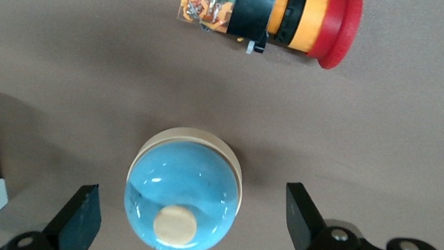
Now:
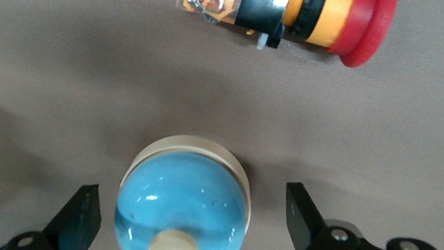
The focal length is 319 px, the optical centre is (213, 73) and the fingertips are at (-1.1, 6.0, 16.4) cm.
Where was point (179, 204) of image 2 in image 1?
[179, 185]
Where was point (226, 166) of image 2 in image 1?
[221, 154]
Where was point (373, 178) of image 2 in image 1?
[350, 165]
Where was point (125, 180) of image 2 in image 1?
[133, 165]
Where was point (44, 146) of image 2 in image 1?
[63, 137]
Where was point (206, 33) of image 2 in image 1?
[203, 39]
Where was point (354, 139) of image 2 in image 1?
[333, 130]
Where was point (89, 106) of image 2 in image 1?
[102, 102]
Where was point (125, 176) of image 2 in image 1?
[133, 162]
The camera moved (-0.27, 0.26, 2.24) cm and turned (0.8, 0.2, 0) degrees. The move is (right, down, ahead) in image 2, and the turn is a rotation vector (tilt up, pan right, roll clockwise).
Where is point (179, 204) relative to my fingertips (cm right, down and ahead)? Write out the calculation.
In image 1: (179, 185)
Lens distortion: small
Corrected for the turn = (179, 185) rotated by (-0.8, -0.2, 0) degrees = (178, 190)
Disparity in y = 190 - 204 = -14 px
Pixels from centre = 190 - 73 = 117 px
Depth = (focal length × move down - pixels from centre × move ahead) / disparity = (319 × 0.26 - 117 × 2.24) / (-14) = (82.94 - 262.08) / (-14) = -179.14 / (-14) = 12.8 cm
Right of the camera = (x - centre x) × depth / focal length = (179 - 213) × 12.8 / 319 = -1.4 cm
Down from the camera = (y - centre y) × depth / focal length = (204 - 73) × 12.8 / 319 = 5.3 cm
Offset = (right, down, depth) - fingertips = (-1.4, 5.3, 12.8) - (-1.1, 6.0, 16.4) = (-0.3, -0.7, -3.6) cm
If I closed now, would that point be between the fingertips? maybe
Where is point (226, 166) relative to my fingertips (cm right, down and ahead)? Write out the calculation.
In image 1: (221, 154)
Lens distortion: small
Corrected for the turn = (221, 154) rotated by (-0.8, -0.2, 0) degrees = (220, 159)
Disparity in y = 159 - 166 = -7 px, too small to triangulate
Estimated depth ≈ 14.5 cm
Right of the camera = (x - centre x) × depth / focal length = (226 - 213) × 14.5 / 319 = 0.6 cm
Down from the camera = (y - centre y) × depth / focal length = (166 - 73) × 14.5 / 319 = 4.2 cm
Offset = (right, down, depth) - fingertips = (0.6, 4.2, 14.5) - (-1.1, 6.0, 16.4) = (1.7, -1.8, -1.9) cm
If I closed now, would that point be between the fingertips? no
